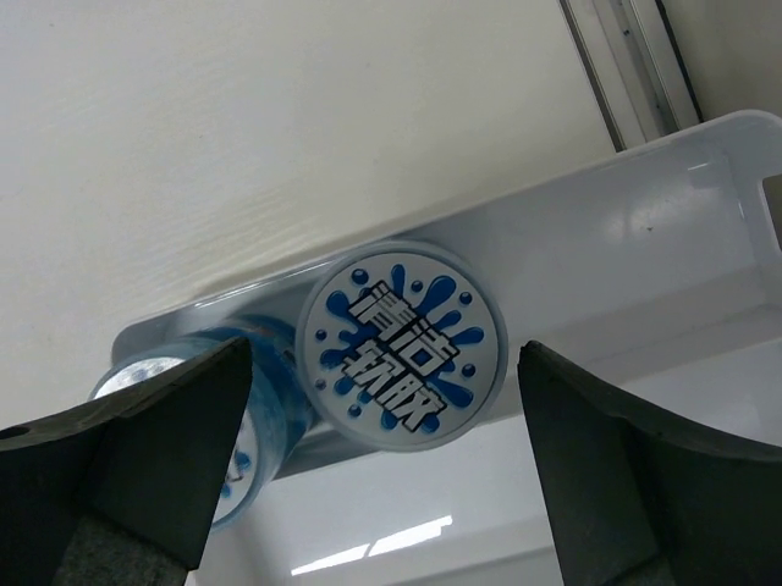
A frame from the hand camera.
Where in the image do you see a blue pot, and how far from the camera (in inches)? x=400, y=344, 6in
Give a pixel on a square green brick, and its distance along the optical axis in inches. No square green brick visible.
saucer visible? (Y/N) N.
